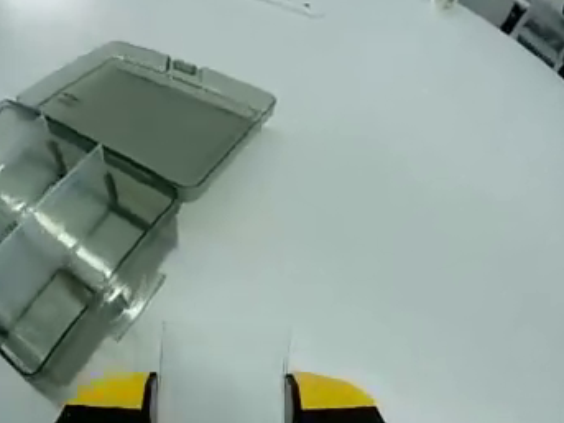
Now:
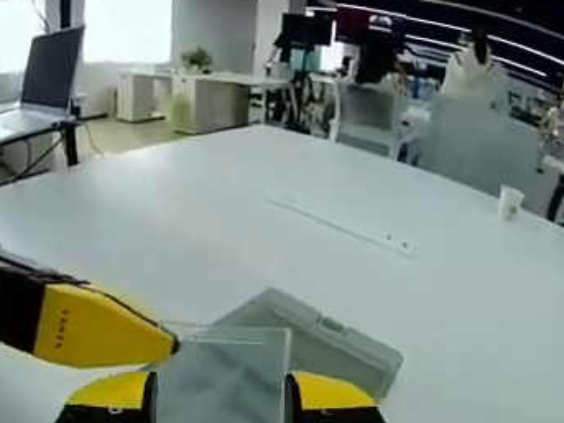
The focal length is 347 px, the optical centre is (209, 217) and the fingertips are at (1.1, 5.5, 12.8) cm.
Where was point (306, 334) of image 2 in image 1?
[151, 83]
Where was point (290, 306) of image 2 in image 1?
[135, 57]
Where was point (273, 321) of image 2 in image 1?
[114, 75]
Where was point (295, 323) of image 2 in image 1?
[140, 74]
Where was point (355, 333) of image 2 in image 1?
[213, 74]
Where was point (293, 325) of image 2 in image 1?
[137, 75]
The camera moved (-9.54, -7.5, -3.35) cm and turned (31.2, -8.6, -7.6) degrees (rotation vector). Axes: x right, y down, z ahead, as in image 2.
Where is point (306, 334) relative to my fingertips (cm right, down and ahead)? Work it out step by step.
Same point in image 1: (151, 83)
Lens distortion: too large to triangulate
Depth ≈ 32.6 cm
Right of the camera ≈ 9.8 cm
Down from the camera ≈ 11.8 cm
Offset = (right, down, depth) - fingertips = (9.8, 11.8, 32.6) - (1.1, 5.5, 12.8) = (8.7, 6.3, 19.8) cm
Between the fingers? no
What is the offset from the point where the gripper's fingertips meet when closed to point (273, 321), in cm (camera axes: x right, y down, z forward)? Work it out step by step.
Same point in image 1: (114, 75)
Lens distortion: too large to triangulate
Depth ≈ 34.0 cm
Right of the camera ≈ 6.6 cm
Down from the camera ≈ 10.6 cm
Offset = (right, down, depth) - fingertips = (6.6, 10.6, 34.0) - (1.1, 5.5, 12.8) = (5.5, 5.1, 21.2) cm
Between the fingers? no
